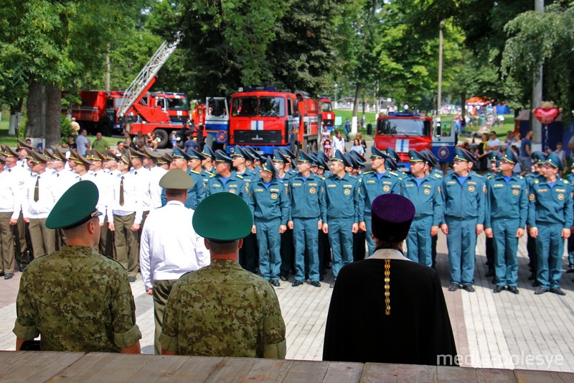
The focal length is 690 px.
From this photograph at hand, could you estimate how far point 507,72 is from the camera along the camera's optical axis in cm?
2042

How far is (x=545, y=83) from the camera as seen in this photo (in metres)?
20.5

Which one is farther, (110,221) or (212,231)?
(110,221)

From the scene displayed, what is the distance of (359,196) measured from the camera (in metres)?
10.8

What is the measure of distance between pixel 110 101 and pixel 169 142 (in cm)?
732

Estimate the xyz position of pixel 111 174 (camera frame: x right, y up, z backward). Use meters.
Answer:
(-2.90, 0.27, -11.36)

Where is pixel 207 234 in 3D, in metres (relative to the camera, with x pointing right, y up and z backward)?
(-0.42, -0.23, -3.65)

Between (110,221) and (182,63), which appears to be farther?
(182,63)

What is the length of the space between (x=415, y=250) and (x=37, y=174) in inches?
245

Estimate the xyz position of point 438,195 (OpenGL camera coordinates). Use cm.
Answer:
(230, -7, -1039)

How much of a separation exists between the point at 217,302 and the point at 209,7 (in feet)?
79.9

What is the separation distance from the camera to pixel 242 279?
11.7 feet

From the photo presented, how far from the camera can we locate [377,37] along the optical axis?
6025 cm

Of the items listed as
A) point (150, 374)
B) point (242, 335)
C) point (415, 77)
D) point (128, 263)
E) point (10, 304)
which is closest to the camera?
point (150, 374)

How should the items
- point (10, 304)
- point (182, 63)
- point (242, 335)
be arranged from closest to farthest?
point (242, 335) < point (10, 304) < point (182, 63)

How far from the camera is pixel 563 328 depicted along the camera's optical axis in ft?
27.4

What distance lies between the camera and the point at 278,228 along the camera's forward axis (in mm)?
10883

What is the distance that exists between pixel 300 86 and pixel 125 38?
14.2 metres

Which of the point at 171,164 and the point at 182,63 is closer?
the point at 171,164

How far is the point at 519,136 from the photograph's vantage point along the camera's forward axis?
26.5 metres

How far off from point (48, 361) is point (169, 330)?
0.82 meters

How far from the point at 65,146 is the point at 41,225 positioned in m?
14.3

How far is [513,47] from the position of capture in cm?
1827
